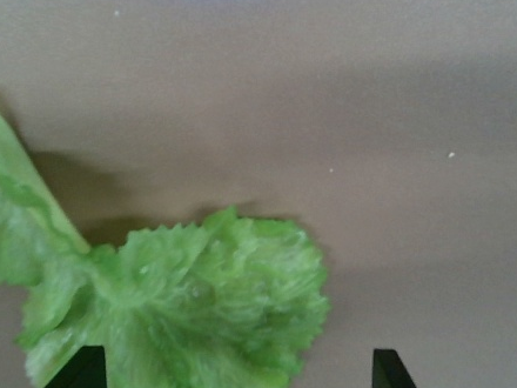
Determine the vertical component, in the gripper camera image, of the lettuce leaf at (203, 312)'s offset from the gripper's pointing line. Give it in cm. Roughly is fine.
up 1 cm

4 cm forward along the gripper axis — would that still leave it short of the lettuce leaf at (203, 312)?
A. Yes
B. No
B

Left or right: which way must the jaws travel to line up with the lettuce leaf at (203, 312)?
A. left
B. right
A

